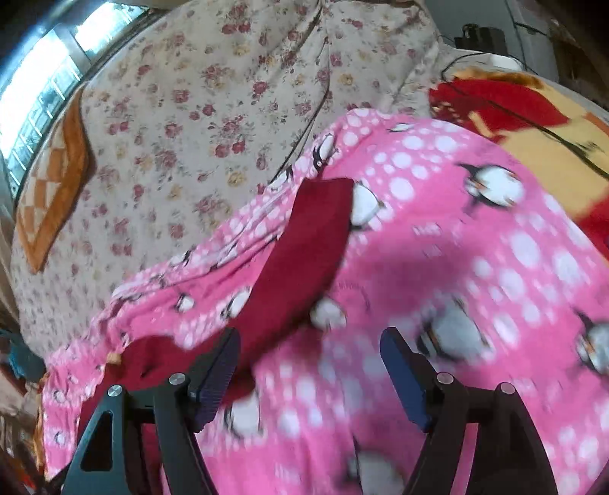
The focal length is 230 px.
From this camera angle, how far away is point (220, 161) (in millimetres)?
303

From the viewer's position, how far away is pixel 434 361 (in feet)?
0.43

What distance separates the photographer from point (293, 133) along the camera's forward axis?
0.29 m

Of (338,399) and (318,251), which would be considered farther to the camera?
(318,251)

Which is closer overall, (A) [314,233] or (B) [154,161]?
(A) [314,233]

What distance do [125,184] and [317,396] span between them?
0.42 metres

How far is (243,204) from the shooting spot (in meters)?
0.31

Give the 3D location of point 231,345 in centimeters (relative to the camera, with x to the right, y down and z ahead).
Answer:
(-3.2, 3.2, 9.3)

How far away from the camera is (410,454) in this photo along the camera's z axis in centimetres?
8.9

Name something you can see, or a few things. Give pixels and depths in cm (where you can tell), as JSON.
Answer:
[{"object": "pink blanket", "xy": [457, 266], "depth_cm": 14.5}, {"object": "bright window", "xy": [45, 91]}, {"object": "red sleeve", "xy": [305, 247], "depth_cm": 21.6}]

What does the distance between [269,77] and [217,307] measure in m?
0.36

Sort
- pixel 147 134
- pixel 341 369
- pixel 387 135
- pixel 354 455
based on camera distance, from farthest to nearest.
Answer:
pixel 147 134 → pixel 387 135 → pixel 341 369 → pixel 354 455

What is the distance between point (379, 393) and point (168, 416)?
121 mm

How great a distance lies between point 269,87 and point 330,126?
0.13 meters

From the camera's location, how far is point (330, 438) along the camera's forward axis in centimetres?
12.6

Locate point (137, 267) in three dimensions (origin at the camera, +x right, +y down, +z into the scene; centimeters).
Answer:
(-29.0, -0.5, 32.8)

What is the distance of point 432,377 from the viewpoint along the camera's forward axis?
0.225 ft

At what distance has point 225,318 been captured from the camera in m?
0.27
